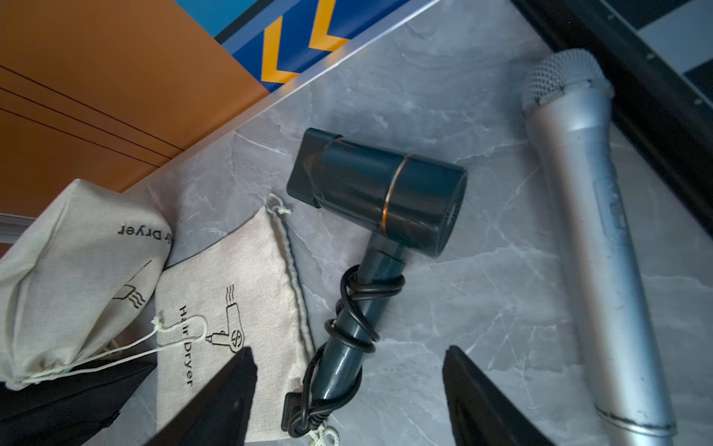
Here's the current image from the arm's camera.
After the grey microphone at x=568, y=93 and the black hair dryer at x=397, y=192 trade places, the grey microphone at x=568, y=93 ends up on which side of where it started in the image, left or right?
A) left B) right
Answer: A)
Which way, right or left in the image, would the grey microphone at x=568, y=93 be shoved if the black hair dryer at x=397, y=192 were pushed straight into it?
A) right B) left
Answer: A)
If this image loads line by line from the top down, which of the grey microphone at x=568, y=93 or the black hair dryer at x=397, y=192 appears on screen first?
A) the black hair dryer B) the grey microphone
Answer: B)
